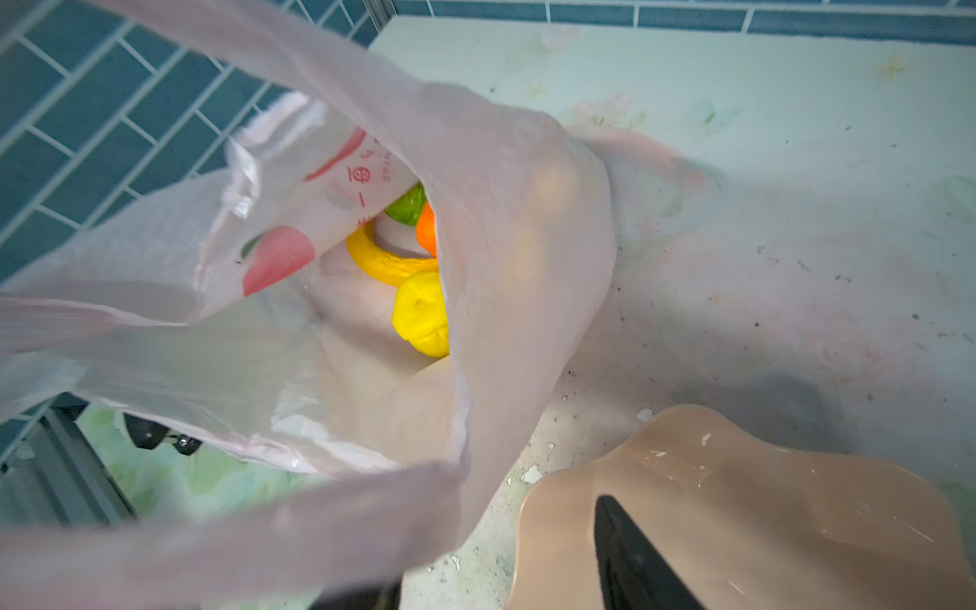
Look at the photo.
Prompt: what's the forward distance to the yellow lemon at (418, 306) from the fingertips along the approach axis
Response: Approximately 18.4cm

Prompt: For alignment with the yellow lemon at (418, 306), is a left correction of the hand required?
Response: Yes

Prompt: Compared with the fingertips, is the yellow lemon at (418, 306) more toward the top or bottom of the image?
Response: Top

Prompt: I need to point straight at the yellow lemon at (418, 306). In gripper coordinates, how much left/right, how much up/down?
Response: 5.9cm to the left, 2.9cm down

